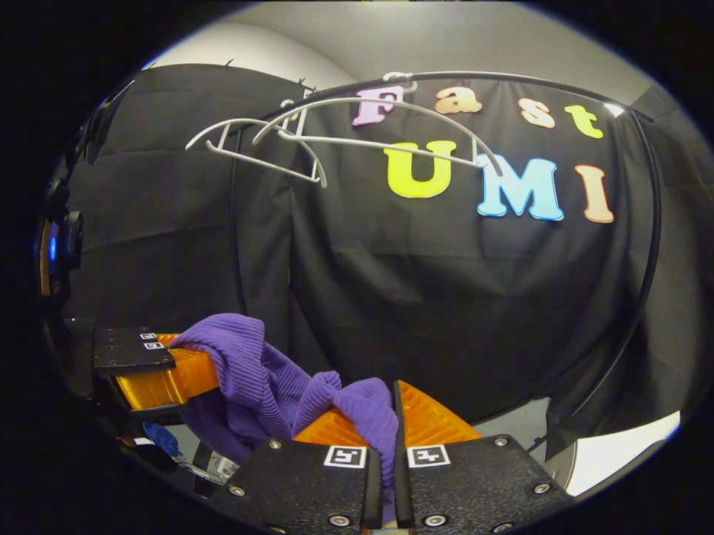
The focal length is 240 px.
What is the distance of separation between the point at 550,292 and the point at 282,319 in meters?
1.230

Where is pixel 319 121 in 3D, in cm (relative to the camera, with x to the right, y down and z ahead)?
(-23.6, -91.0, 108.0)

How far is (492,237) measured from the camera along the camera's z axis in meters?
0.784

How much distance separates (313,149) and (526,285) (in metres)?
1.205

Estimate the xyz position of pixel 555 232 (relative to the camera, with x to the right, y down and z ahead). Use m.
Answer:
(0.745, -0.158, 0.667)

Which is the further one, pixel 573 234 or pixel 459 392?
pixel 459 392

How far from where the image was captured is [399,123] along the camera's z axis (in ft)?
2.988

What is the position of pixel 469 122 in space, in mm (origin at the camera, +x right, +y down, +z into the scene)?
(468, -740, 784)

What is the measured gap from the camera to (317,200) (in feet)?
3.614

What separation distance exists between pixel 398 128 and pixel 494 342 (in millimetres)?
1143

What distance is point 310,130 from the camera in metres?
1.112

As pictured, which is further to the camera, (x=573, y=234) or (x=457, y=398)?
(x=457, y=398)

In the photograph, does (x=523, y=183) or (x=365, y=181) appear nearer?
(x=523, y=183)

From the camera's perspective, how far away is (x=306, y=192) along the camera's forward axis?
1125 mm

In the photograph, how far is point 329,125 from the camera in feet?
3.474

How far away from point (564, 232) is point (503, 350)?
59.6 cm

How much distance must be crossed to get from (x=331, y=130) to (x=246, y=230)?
714mm

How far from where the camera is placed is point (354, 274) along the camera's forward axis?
3.434ft

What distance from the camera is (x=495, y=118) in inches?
28.68

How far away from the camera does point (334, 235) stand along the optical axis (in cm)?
108.5

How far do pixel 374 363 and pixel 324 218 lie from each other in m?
0.809
